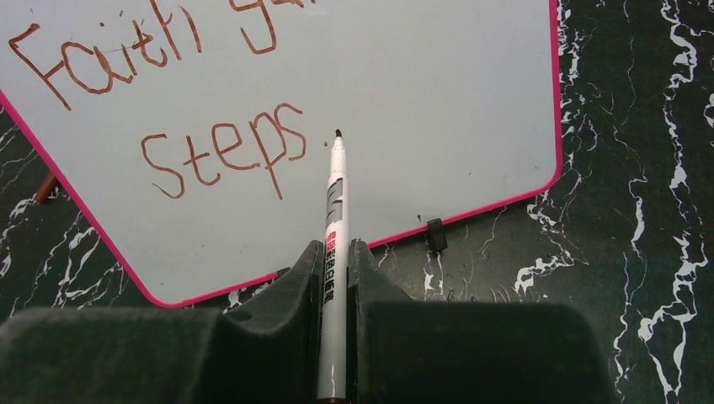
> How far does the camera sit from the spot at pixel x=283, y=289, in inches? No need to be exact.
The depth is 4 in.
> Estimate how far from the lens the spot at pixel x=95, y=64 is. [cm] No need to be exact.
Its depth is about 27 cm.
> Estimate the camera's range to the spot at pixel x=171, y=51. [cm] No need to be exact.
27 cm, roughly.
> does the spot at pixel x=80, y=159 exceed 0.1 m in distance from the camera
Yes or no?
Yes.
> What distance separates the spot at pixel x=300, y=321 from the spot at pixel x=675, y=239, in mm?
It comes to 414 mm.
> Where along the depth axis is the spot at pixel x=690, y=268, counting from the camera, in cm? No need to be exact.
Roughly 33 cm.
